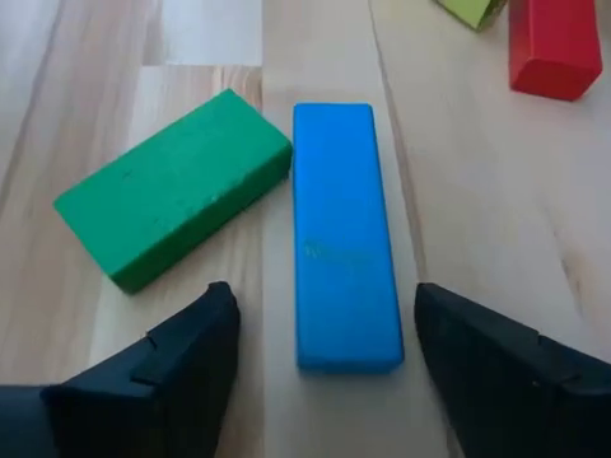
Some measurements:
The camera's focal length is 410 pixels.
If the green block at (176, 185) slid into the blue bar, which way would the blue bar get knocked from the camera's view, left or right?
right
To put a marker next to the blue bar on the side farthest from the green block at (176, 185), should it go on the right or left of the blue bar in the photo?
right
